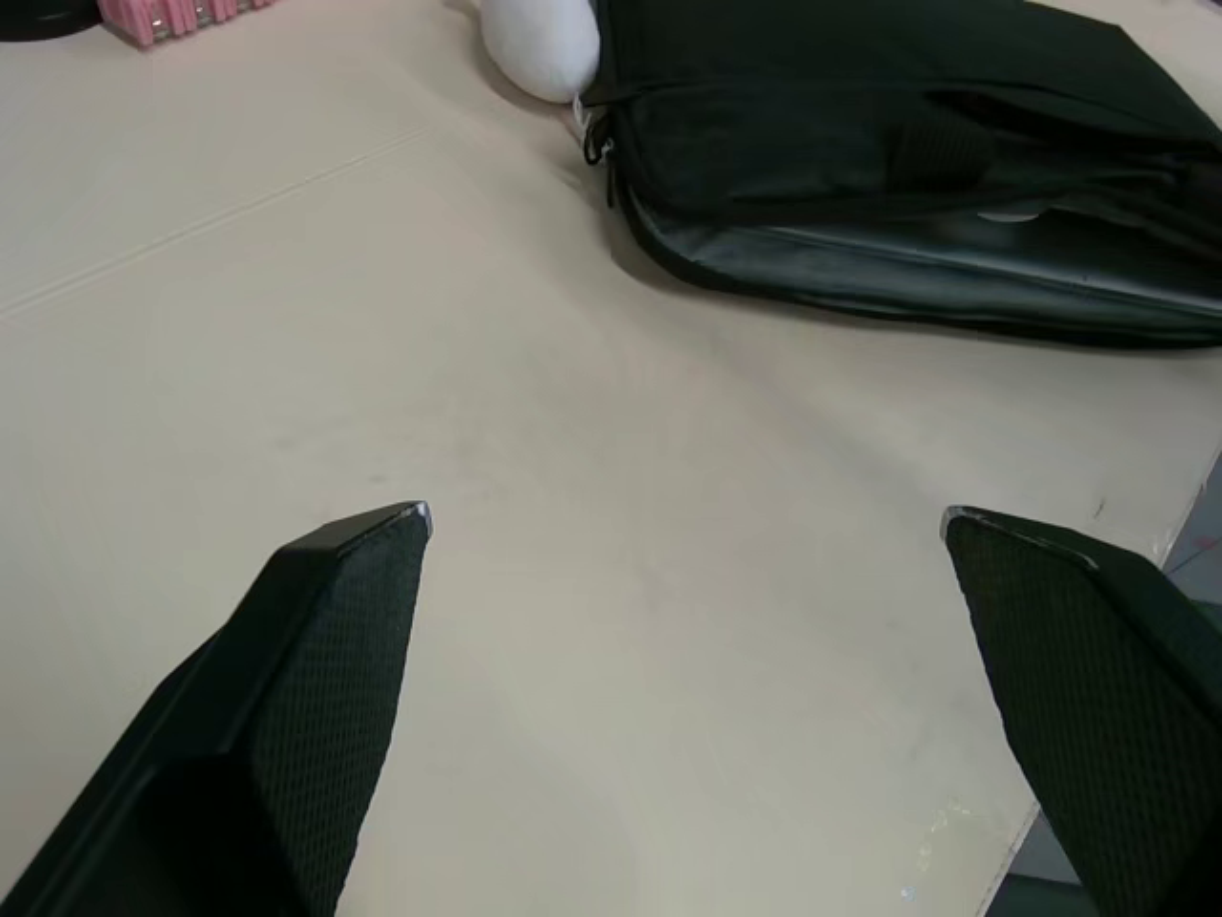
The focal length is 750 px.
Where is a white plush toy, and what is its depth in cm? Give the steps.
Location: (541, 39)
Edge pixels: (487, 51), (598, 51)
Size in pixels = 598 − 487 = 111 px
Physical size ≈ 6.1 cm
Depth = focal length × physical size / size in pixels = 750 × 6.1 / 111 = 41.2 cm
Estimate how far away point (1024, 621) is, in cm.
8.1
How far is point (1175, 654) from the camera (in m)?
0.065
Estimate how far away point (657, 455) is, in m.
0.280
